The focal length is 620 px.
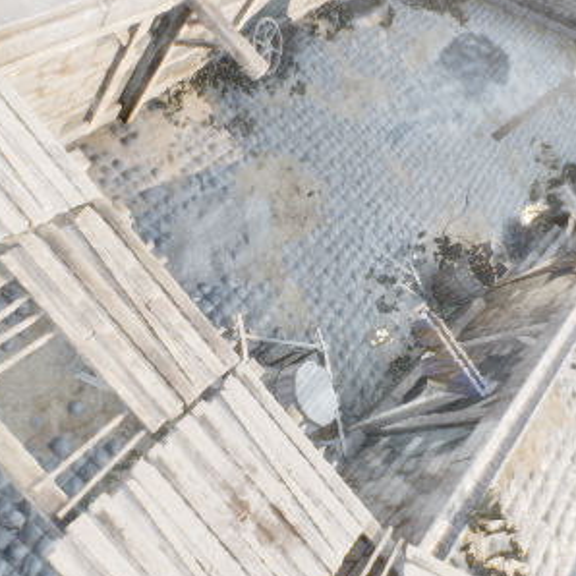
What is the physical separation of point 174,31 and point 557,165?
50.4 feet

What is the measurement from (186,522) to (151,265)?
2383 mm

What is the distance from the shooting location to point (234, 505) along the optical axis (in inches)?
218

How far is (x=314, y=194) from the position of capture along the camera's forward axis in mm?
13180

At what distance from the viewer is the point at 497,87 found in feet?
66.7

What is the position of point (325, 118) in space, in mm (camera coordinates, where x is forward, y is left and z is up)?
(14483, -902, 3949)

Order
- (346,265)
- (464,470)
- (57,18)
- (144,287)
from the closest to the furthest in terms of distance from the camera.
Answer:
(144,287), (57,18), (464,470), (346,265)

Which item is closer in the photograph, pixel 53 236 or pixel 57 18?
pixel 53 236

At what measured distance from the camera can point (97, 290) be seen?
18.5 ft

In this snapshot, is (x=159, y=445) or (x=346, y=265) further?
(x=346, y=265)

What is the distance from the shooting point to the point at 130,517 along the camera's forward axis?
501cm

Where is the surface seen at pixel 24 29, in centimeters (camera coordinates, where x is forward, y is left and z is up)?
(673, 280, 274)

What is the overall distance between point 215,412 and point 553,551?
202 inches

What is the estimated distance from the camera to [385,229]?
46.0ft

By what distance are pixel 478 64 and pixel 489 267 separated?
9.60 meters

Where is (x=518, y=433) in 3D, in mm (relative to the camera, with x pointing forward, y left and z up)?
(8339, -3177, -2006)

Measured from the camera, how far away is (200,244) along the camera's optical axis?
10988mm

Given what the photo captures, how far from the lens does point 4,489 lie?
307 inches

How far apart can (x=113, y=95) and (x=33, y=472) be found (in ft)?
22.7

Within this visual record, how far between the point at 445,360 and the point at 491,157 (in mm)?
11264

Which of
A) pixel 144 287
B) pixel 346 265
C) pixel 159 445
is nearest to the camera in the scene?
pixel 159 445

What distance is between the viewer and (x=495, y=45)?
21.7 meters

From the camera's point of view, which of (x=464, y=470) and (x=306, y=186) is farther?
(x=306, y=186)
